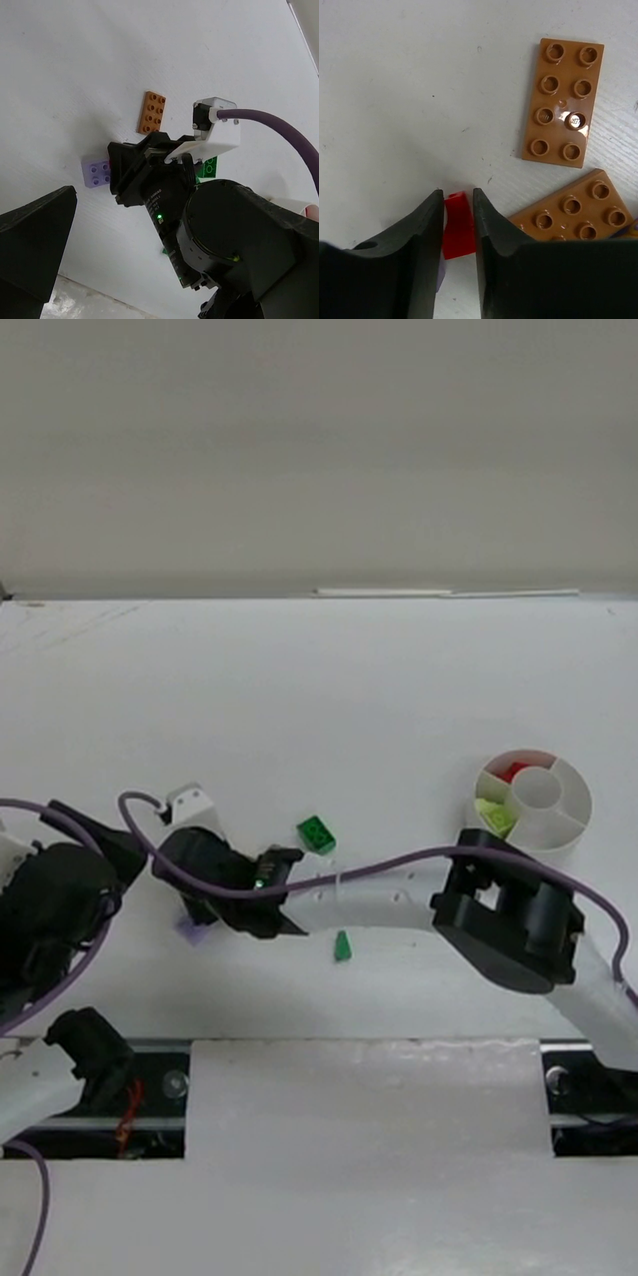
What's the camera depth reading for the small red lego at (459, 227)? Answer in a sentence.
Seen from the camera, the small red lego at (459, 227) lies at a depth of 14.6 centimeters.

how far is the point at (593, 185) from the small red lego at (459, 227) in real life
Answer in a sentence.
The small red lego at (459, 227) and the point at (593, 185) sit about 7.4 centimeters from each other.

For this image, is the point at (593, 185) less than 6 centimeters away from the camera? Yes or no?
no

